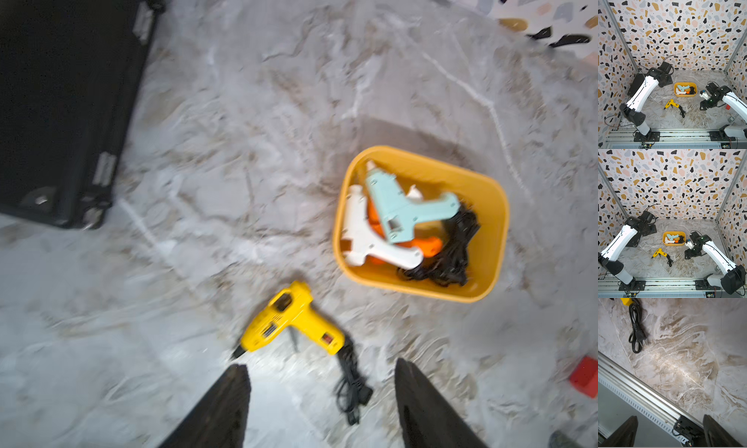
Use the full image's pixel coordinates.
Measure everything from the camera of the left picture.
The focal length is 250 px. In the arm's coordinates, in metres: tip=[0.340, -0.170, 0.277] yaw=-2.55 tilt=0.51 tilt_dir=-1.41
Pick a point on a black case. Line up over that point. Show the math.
Black case: at (45, 108)
Where the gripper would land: (279, 270)
Offset right in the picture ~ -0.228 m
Offset up in the picture ~ 0.165 m
Picture right, in the arm's axes = (cos(yaw), sin(yaw)) = (cos(-2.55), sin(-2.55)) = (-0.830, -0.558)
Picture up, in the arm's axes = (-sin(yaw), cos(yaw)) = (0.558, -0.830)
Move = offset right * picture right + offset up * picture up = -0.228 * (-0.830, -0.558) + 0.165 * (0.558, -0.830) = (0.281, -0.010) m
Goal = tip + move = (0.340, -0.170) + (0.281, -0.010) = (0.621, -0.180) m
Length of the move = sqrt(0.281**2 + (-0.010)**2) = 0.281 m
Lined up to begin with (within 0.02 m)? 0.281 >= 0.02, so no
